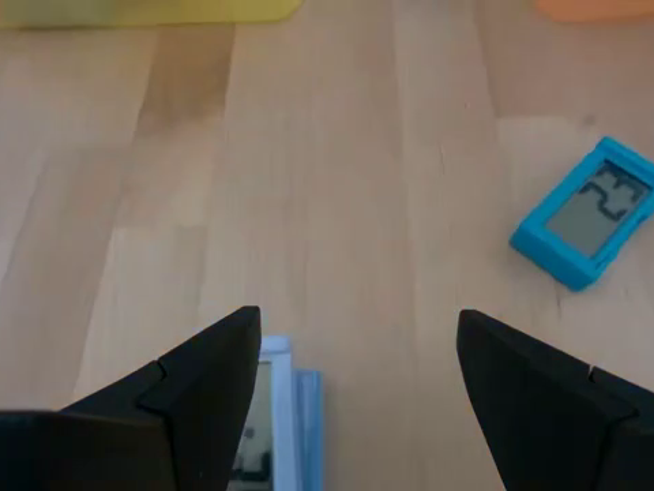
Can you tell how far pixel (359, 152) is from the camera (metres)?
0.218 m
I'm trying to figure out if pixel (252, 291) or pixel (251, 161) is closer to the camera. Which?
pixel (252, 291)
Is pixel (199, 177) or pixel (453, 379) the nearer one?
pixel (453, 379)
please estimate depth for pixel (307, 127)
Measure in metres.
0.227 m
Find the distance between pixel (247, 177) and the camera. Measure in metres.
0.215 m
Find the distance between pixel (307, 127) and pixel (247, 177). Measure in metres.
0.041 m
